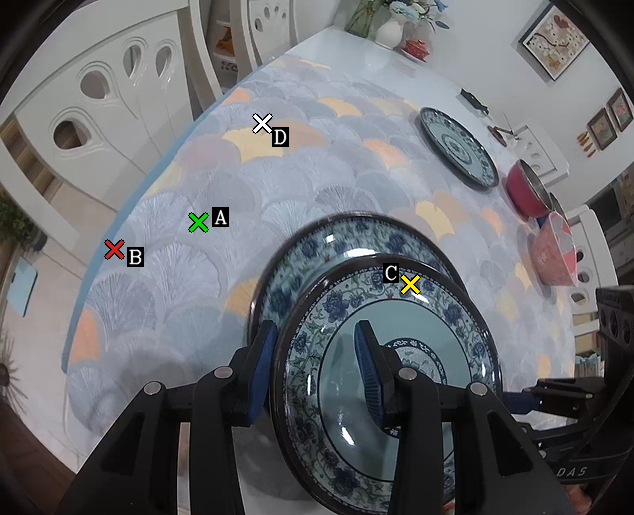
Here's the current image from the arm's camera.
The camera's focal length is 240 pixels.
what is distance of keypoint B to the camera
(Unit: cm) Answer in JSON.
{"answer_cm": 12.2}
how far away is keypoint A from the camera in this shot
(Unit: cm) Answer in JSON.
{"answer_cm": 14.9}
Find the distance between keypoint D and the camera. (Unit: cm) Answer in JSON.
{"answer_cm": 20.3}
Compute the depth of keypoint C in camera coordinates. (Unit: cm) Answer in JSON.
{"answer_cm": 15.3}
